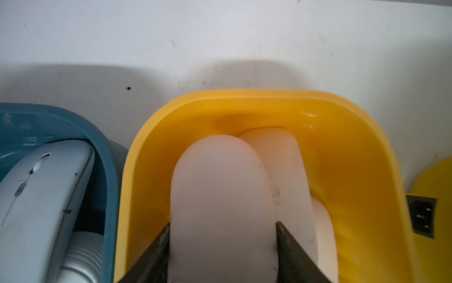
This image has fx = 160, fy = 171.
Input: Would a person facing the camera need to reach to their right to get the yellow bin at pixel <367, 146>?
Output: no
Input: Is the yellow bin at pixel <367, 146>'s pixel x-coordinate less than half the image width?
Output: no
